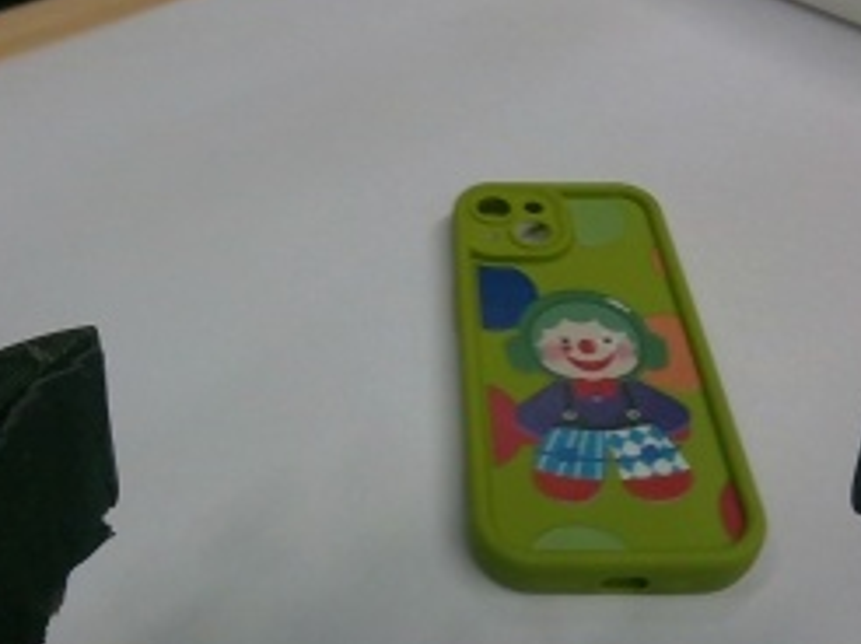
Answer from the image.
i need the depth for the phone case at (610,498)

Approx. 19.5 centimetres.

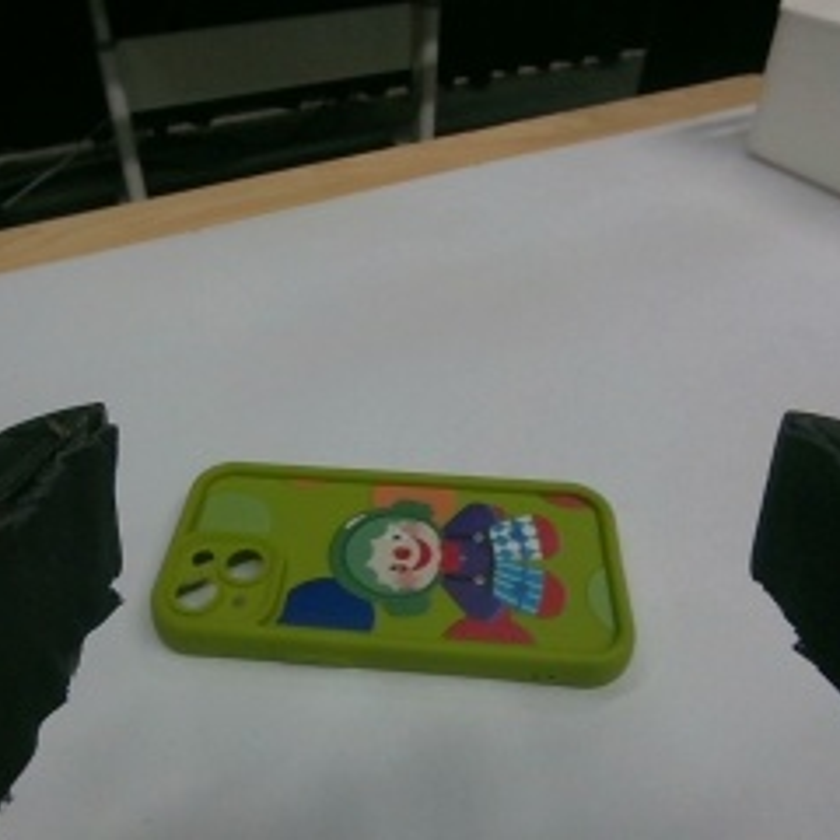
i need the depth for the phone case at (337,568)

Approx. 24.6 centimetres.

